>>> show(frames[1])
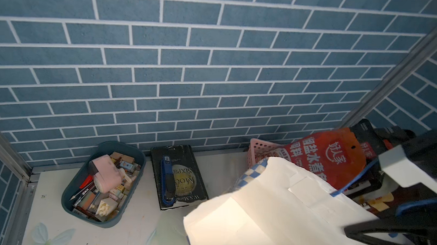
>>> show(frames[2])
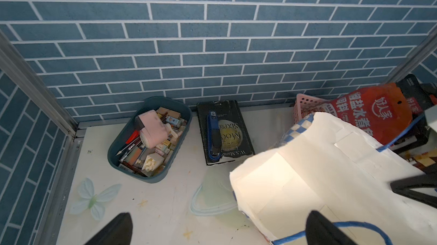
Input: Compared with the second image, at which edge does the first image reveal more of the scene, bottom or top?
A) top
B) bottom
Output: A)
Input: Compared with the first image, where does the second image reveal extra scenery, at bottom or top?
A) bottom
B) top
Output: A)
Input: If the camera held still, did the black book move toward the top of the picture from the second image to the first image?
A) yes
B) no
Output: B)
